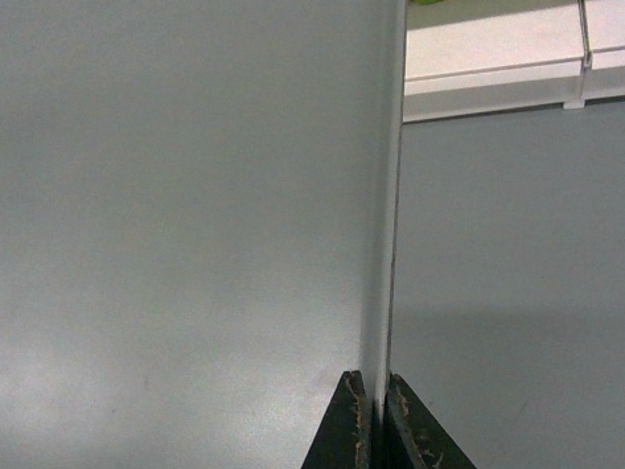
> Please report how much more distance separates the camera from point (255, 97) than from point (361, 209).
27 millimetres
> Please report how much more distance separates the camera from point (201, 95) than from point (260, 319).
36 millimetres
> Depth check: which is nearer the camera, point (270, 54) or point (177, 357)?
point (177, 357)
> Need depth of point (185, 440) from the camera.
113 millimetres
